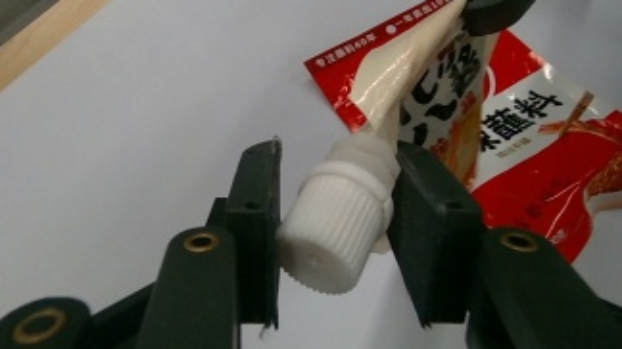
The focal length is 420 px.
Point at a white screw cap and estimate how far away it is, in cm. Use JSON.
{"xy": [333, 227], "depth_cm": 8.0}
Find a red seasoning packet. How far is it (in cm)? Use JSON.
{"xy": [573, 163], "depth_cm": 25.0}
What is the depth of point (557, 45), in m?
0.332
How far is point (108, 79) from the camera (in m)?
0.365
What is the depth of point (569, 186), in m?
0.241
